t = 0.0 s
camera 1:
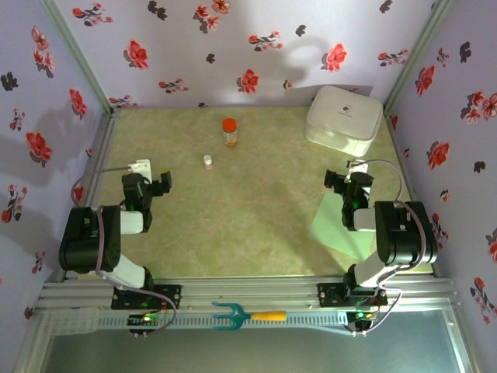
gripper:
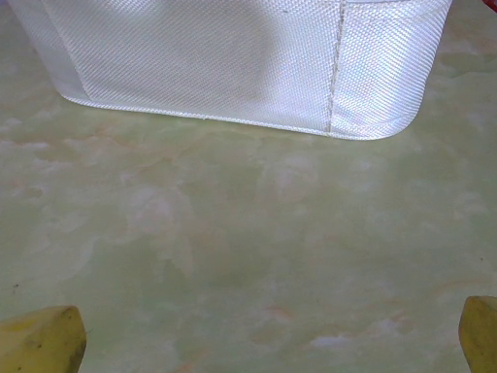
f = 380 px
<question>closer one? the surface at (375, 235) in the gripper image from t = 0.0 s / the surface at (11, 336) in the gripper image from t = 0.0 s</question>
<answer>surface at (11, 336) in the gripper image from t = 0.0 s</answer>
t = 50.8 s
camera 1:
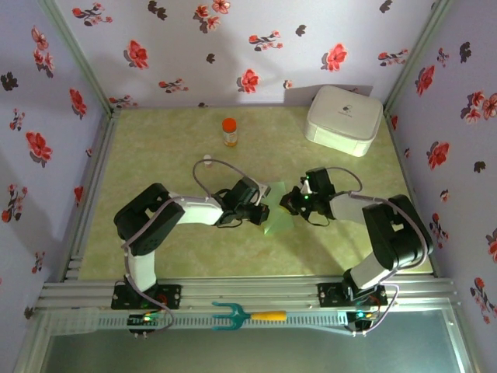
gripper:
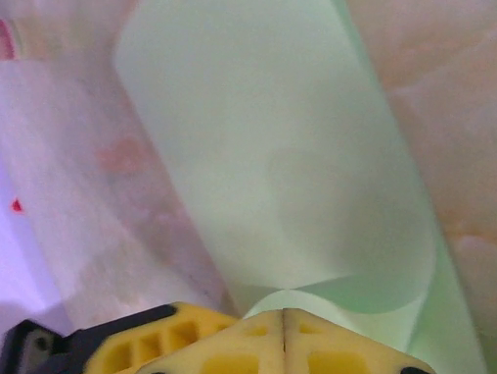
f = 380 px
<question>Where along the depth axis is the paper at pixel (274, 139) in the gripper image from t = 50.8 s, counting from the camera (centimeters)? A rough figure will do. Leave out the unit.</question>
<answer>11</answer>
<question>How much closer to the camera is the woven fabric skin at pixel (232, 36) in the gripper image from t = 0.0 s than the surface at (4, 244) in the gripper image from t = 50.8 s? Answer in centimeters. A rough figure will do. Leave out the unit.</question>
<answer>49</answer>
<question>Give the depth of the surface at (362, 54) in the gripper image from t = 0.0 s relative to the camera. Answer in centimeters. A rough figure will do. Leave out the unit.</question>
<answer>17</answer>
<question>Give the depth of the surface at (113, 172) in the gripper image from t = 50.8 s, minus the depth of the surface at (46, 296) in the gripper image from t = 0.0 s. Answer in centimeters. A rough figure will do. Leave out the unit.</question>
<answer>5</answer>
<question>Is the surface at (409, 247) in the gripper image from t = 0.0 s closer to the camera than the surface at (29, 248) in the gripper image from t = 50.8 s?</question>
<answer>Yes</answer>
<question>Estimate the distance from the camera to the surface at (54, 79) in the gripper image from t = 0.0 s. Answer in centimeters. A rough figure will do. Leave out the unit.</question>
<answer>25</answer>
